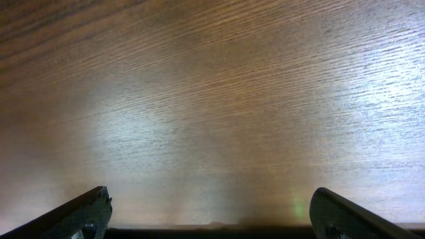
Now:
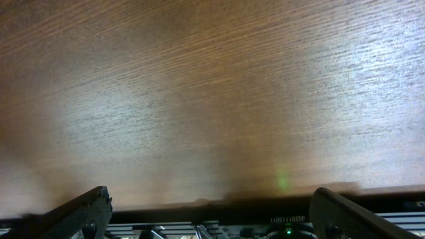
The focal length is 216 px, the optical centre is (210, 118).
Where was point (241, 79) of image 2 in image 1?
[262, 113]
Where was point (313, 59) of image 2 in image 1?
[332, 97]
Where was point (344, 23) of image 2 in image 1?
[362, 67]
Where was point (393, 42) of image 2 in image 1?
[411, 85]
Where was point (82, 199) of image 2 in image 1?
on the gripper
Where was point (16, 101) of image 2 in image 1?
[53, 122]
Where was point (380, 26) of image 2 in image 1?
[398, 71]
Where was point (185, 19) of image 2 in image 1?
[214, 59]
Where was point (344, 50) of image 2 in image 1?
[362, 90]
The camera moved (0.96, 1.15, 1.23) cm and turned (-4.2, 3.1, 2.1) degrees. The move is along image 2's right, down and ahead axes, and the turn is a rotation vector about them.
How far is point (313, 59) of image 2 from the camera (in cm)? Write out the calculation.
In image 1: (332, 97)
Lens distortion: small
Without the rotation = (332, 97) rotated by (4.2, -3.1, -2.1) degrees = (317, 78)
Shift in y = 78 − 59 = 19 px
Pixels from centre = 78 − 118 = -40 px
Depth = (focal length × move down − pixels from centre × move ahead) / shift = (216 × 1.15 − (-40) × 1.23) / 19 = (248.4 − (-49.2)) / 19 = 297.6 / 19 = 15.7 cm
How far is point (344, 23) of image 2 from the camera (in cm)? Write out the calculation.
In image 1: (362, 67)
Lens distortion: small
Without the rotation = (362, 67) rotated by (4.2, -3.1, -2.1) degrees = (346, 47)
Shift in y = 47 − 23 = 24 px
Pixels from centre = 47 − 118 = -71 px
Depth = (focal length × move down − pixels from centre × move ahead) / shift = (216 × 1.15 − (-71) × 1.23) / 24 = (248.4 − (-87.33)) / 24 = 335.73 / 24 = 14.0 cm
